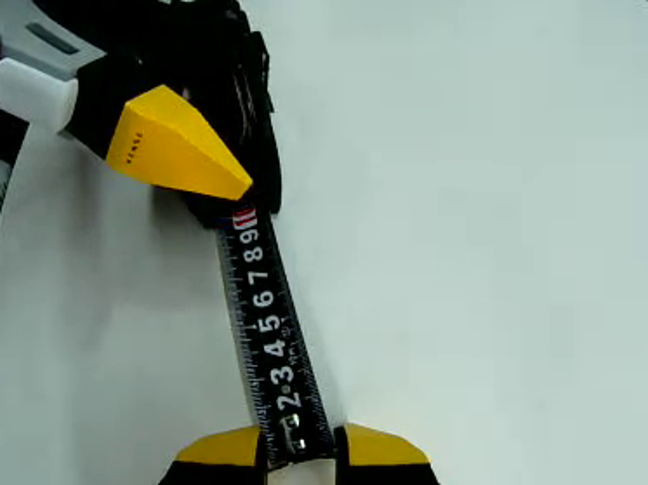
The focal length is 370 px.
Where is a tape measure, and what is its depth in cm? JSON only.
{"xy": [282, 385], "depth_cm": 11.2}
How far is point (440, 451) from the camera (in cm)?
11.6
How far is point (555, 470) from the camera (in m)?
0.10
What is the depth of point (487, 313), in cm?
13.8
